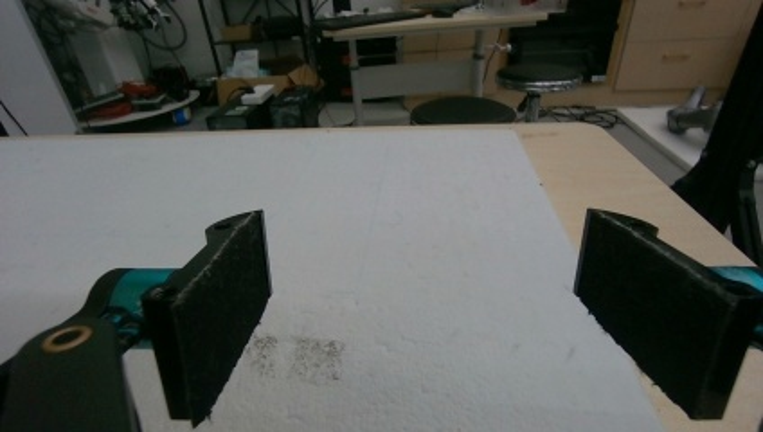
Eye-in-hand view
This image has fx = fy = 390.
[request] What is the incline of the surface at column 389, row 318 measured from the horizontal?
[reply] Around 0 deg.
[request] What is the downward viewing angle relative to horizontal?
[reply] Around 30 deg.
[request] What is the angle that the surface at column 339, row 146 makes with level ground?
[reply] Around 2 deg.
